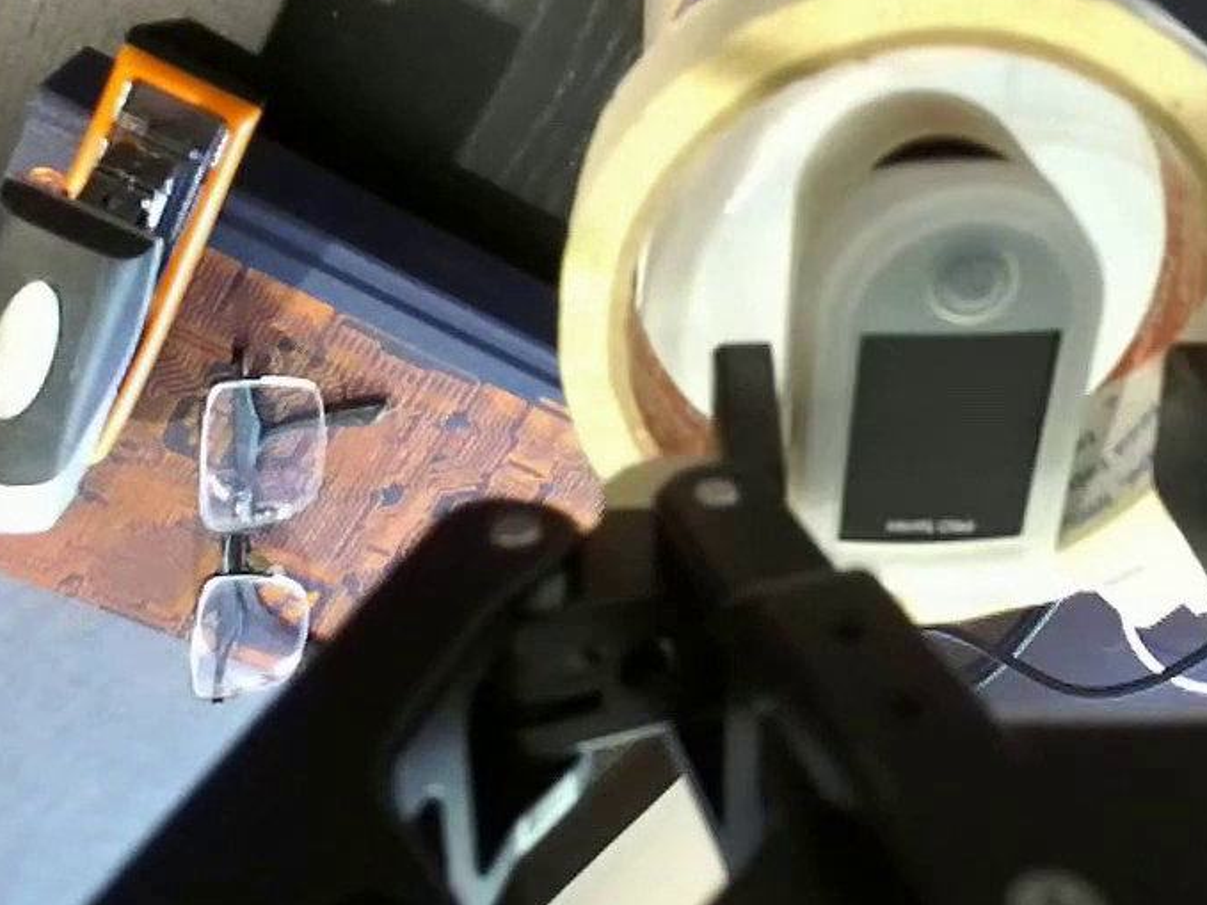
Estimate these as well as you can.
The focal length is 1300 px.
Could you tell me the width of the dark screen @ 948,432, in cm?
2.6 centimeters.
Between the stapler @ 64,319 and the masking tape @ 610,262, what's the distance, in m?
0.162 meters.
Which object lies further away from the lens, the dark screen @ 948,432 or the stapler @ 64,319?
The stapler.
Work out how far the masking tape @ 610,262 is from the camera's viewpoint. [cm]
16.7 centimeters.
